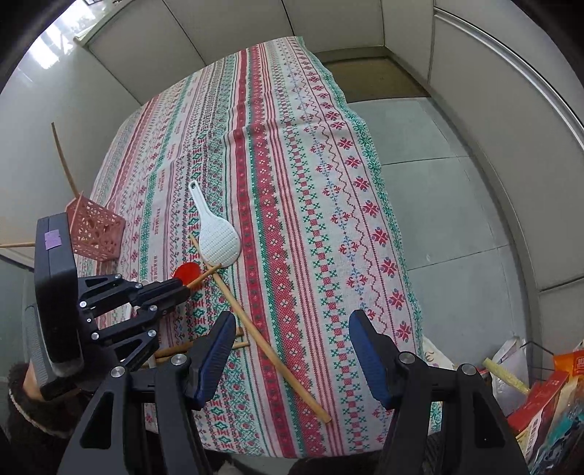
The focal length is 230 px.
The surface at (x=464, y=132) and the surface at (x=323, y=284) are 70.5 centimeters apart.
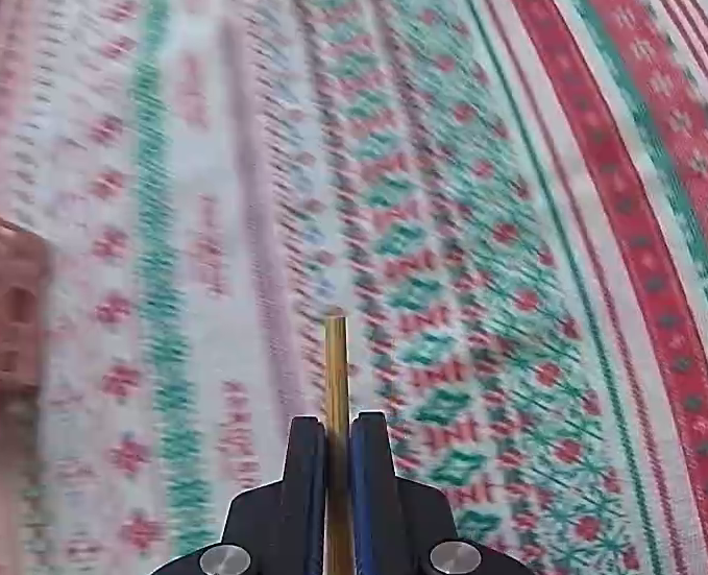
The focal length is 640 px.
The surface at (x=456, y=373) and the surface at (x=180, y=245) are 11.4 centimeters apart.
